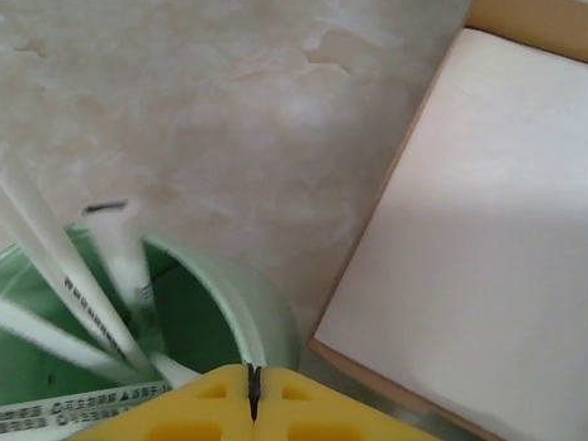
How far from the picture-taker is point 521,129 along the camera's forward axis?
0.283 metres

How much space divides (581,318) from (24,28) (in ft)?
1.303

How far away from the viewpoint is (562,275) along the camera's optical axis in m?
0.273

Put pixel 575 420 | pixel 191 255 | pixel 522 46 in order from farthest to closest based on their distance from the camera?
pixel 522 46 > pixel 575 420 > pixel 191 255

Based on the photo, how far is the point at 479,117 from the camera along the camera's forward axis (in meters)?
0.287

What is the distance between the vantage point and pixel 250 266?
0.981 feet

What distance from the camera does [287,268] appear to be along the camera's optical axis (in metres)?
0.298

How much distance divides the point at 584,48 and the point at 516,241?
109mm

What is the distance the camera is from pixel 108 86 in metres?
0.327

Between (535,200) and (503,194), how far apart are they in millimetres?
16

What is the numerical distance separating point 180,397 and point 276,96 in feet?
0.852

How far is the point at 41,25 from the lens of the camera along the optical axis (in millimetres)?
340

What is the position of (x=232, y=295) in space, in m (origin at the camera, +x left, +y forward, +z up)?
(0.019, 0.151, -0.023)

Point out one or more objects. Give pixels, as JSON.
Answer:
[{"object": "stick cup", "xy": [203, 314]}]

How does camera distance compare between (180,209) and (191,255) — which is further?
(180,209)

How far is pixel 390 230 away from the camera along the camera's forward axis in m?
0.283

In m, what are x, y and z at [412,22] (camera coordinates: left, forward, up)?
(-0.073, 0.313, 0.123)

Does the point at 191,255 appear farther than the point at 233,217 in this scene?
No
